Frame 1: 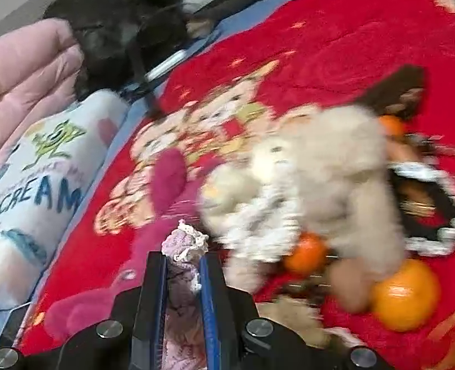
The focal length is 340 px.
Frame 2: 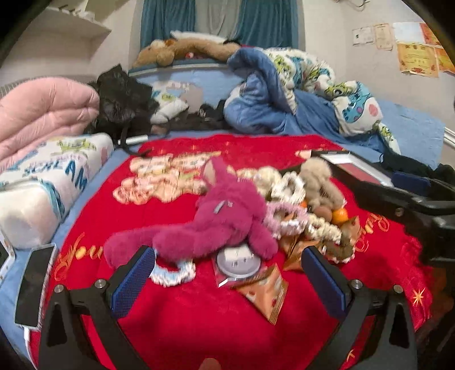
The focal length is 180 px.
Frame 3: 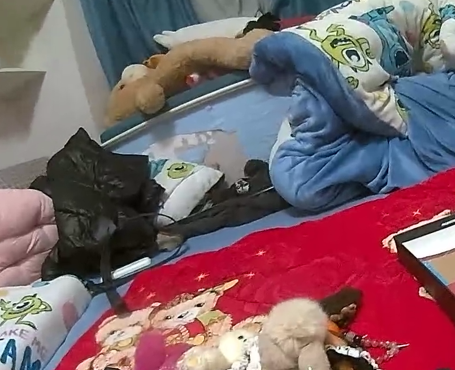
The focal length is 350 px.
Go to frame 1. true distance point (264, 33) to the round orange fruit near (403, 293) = 55.4 cm
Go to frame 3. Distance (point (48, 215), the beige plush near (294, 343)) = 116.7 cm
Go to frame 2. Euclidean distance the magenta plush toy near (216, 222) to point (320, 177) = 19.1 cm
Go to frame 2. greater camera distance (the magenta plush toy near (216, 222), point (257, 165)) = point (257, 165)
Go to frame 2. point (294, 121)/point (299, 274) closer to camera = point (299, 274)
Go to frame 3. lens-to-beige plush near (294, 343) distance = 25.4 cm
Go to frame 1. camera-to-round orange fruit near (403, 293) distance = 15.8 cm
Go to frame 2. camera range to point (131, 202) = 29.4 cm
